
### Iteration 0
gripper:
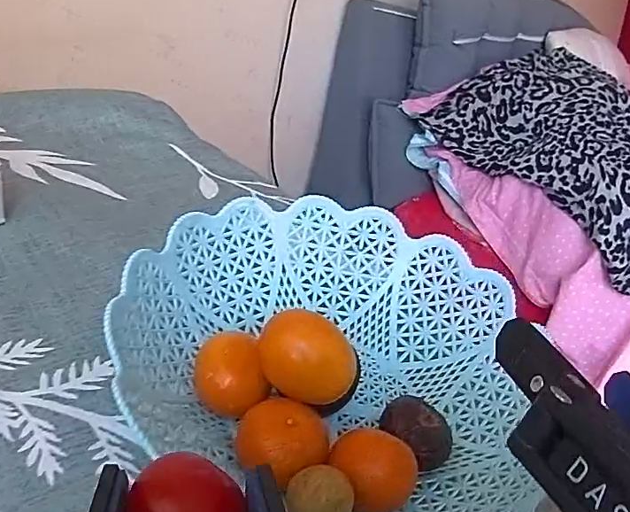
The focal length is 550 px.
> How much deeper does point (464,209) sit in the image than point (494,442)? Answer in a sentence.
Point (464,209) is 3.8 ft farther back.
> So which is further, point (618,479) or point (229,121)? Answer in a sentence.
Point (229,121) is the more distant one.
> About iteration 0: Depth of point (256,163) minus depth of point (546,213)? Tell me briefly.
1.2 ft behind.
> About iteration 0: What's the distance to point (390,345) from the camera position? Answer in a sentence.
Point (390,345) sits about 1.0 ft away.

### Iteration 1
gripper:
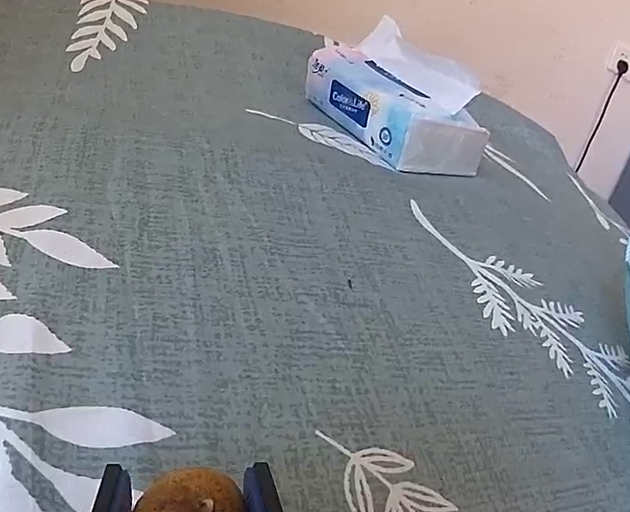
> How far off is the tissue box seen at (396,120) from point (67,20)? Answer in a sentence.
It comes to 1.0 ft.
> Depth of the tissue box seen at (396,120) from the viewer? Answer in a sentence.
It's roughly 1.2 ft from the lens.
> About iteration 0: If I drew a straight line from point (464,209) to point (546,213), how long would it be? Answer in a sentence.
I get 0.8 ft.
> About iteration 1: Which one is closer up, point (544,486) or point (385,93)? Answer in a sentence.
Point (544,486) is closer to the camera.
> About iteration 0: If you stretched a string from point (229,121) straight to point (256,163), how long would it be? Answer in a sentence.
It comes to 0.6 ft.
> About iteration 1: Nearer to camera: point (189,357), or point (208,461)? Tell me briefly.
point (208,461)
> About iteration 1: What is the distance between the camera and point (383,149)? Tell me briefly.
Roughly 1.2 ft from the viewpoint.
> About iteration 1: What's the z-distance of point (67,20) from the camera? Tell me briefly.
1.4 ft, roughly.
